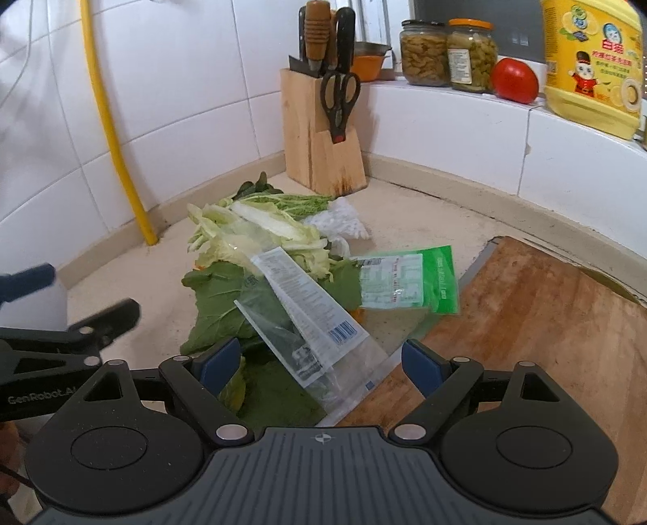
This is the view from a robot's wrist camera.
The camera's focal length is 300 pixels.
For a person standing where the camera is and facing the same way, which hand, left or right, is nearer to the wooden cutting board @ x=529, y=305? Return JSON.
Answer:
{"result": "right"}
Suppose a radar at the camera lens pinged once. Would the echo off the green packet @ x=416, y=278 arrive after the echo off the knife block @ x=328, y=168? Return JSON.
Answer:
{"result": "no"}
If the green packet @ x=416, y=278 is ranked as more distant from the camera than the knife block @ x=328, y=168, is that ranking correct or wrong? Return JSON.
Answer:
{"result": "wrong"}
